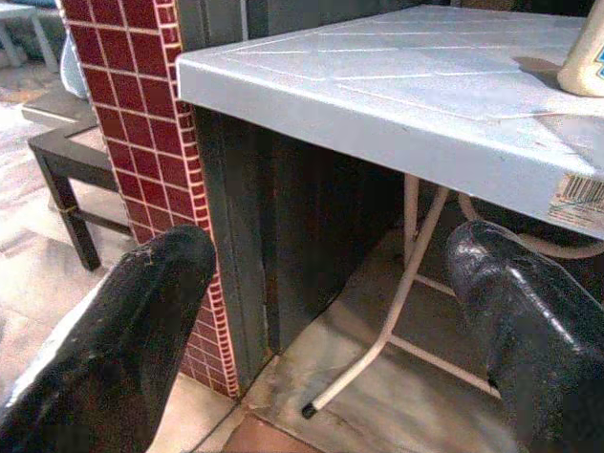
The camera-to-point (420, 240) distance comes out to 76.1 centimeters.
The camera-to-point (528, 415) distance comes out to 6.7 centimeters.
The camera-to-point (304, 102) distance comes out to 32.1 centimeters.
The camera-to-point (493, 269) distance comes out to 7.8 centimeters.
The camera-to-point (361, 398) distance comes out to 86.2 centimeters.
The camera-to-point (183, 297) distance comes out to 7.9 centimeters.
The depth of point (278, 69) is 37.7 centimeters.
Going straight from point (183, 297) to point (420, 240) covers 72.8 centimeters.
